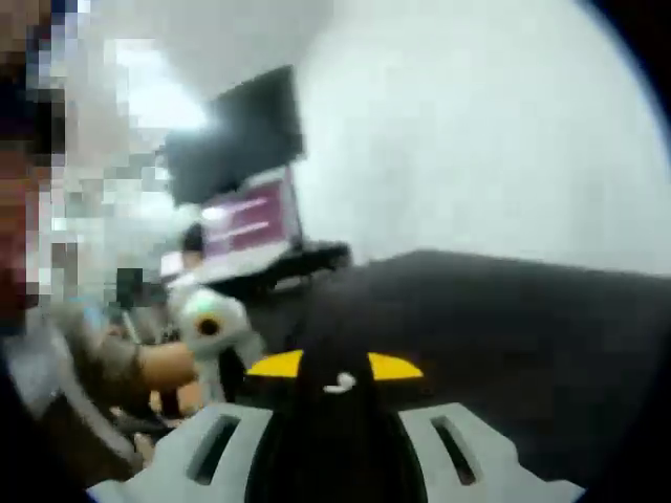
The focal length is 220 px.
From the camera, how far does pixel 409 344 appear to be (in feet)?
0.85

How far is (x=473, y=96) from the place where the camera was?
1.305 ft

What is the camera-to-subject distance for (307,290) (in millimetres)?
593

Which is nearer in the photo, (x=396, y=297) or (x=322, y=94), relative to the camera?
(x=396, y=297)

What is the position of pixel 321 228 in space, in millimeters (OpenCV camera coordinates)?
(-108, -195, 1768)

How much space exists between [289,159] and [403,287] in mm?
481

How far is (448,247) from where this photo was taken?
2.232 ft

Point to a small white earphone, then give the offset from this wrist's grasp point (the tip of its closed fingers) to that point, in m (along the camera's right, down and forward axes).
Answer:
(342, 385), offset (-0.003, 0.088, 0.084)

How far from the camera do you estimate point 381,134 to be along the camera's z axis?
32.12 inches

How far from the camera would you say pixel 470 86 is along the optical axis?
0.39 m

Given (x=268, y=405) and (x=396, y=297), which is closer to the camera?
(x=268, y=405)

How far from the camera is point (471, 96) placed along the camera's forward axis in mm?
404

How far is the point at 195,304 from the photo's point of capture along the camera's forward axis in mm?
196

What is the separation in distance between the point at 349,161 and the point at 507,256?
0.89 metres

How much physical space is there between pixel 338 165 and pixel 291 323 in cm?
104.6

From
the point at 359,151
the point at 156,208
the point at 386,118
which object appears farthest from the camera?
the point at 156,208

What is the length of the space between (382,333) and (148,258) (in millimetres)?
2887

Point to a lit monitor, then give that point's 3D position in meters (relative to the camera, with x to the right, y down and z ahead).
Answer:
[250, 218], at (-0.300, -0.124, 0.742)

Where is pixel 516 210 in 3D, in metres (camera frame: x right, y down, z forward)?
(0.454, -0.108, 0.410)
